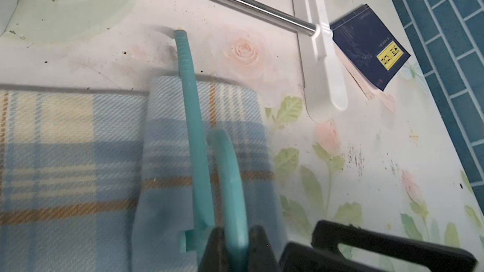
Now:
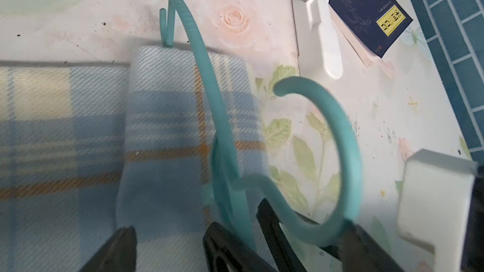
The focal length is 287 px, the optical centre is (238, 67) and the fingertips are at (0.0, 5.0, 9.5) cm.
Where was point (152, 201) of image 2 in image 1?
[167, 230]
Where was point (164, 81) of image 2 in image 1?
[181, 110]
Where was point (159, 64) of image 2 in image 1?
[176, 93]
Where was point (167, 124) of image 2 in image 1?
[182, 152]
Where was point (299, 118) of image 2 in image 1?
[306, 148]
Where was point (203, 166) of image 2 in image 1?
[216, 195]
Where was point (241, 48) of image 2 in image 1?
[251, 79]
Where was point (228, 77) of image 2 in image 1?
[241, 107]
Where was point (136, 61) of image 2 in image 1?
[155, 90]
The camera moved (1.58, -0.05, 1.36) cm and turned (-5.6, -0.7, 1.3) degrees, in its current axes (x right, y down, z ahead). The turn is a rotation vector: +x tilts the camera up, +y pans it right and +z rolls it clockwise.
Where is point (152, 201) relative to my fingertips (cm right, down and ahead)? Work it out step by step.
Match in image 1: (167, 230)
Lens distortion: small
With the camera's turn undone = (167, 230) rotated by (5.6, 0.7, -1.3) degrees = (177, 196)
Shift in x = 177 - 152 = 25 px
Pixels from centre = 177 - 238 = -61 px
Depth = (focal length · move right - pixels from centre · move ahead) / shift = (287 · 1.58 - (-61) · 1.36) / 25 = (453.46 - (-82.96)) / 25 = 536.42 / 25 = 21.5 cm
Right of the camera ≈ -6.4 cm
Down from the camera ≈ 9.3 cm
Offset = (right, down, depth) - fingertips = (-6.4, 9.3, 21.5) - (0.0, 5.0, 9.5) = (-6.4, 4.3, 12.0) cm
Between the fingers? no
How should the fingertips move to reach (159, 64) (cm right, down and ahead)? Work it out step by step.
Match in image 1: (176, 93)
Lens distortion: small
With the camera's turn undone = (176, 93) rotated by (5.6, 0.7, -1.3) degrees = (180, 66)
Shift in x = 180 - 159 = 21 px
Pixels from centre = 180 - 238 = -58 px
Depth = (focal length · move right - pixels from centre · move ahead) / shift = (287 · 1.58 - (-58) · 1.36) / 21 = (453.46 - (-78.88)) / 21 = 532.34 / 21 = 25.3 cm
Right of the camera = (x - centre x) · depth / focal length = (159 - 238) · 25.3 / 287 = -7.0 cm
Down from the camera = (y - centre y) · depth / focal length = (64 - 67) · 25.3 / 287 = -0.3 cm
Offset = (right, down, depth) - fingertips = (-7.0, -0.3, 25.3) - (0.0, 5.0, 9.5) = (-7.0, -5.3, 15.8) cm
Between the fingers? no
